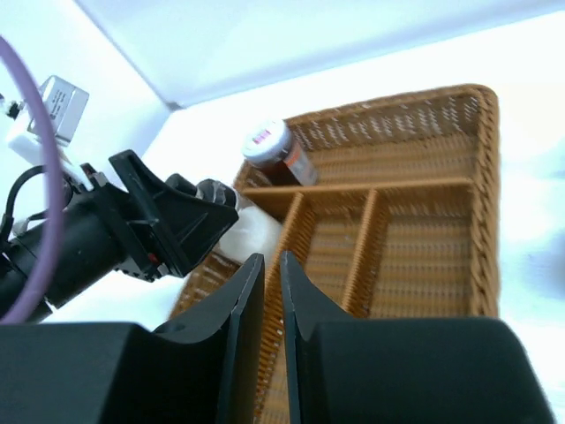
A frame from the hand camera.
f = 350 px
Measure how far the spot at (411, 305) and the spot at (531, 230) are from each other. (in cm) ~12.3 cm
Measure how far the spot at (342, 331) and the spot at (104, 203) are from each other. (in cm) ~23.6 cm
Measure how far the spot at (532, 220) and the spot at (532, 177) are from each other. (in cm) ~4.8 cm
Is the spot at (531, 230) nearer to the camera than the spot at (342, 331), or the other way round? The spot at (342, 331) is closer to the camera.
Which is the more distant of the spot at (358, 75) and the spot at (532, 177)? The spot at (358, 75) is the more distant one.
From this vantage point, how far off is the spot at (532, 220) (cm)? It's about 30.2 cm away.
